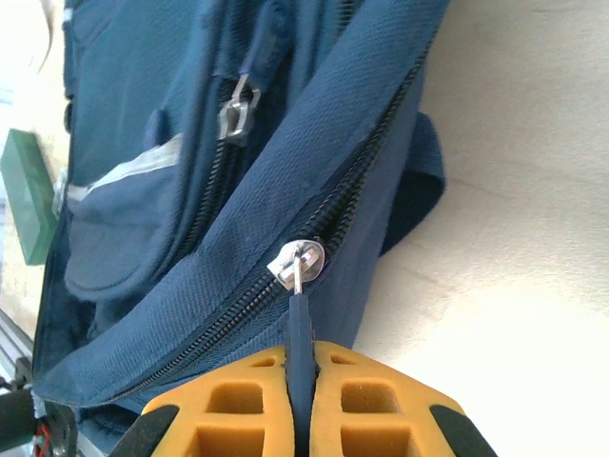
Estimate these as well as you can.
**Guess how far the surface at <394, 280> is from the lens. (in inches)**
6.9 inches

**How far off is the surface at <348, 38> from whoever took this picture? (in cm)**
8.0 centimeters

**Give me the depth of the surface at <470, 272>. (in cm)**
15.3 centimeters

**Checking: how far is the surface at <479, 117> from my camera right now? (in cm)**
15.2 centimeters

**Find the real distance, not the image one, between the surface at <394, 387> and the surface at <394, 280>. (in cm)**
10.9 centimeters

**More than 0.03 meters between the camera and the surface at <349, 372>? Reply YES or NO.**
YES

